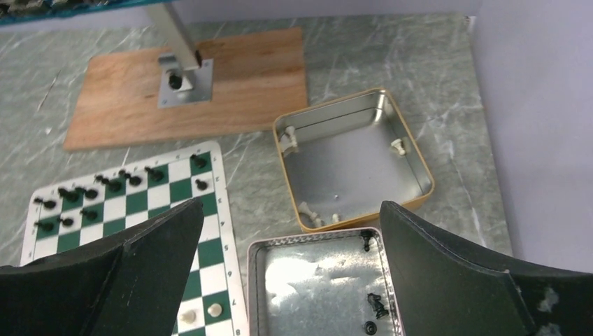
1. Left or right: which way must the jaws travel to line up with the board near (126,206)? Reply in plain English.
Left!
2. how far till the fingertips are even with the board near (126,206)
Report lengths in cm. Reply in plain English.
Around 18.0 centimeters to go.
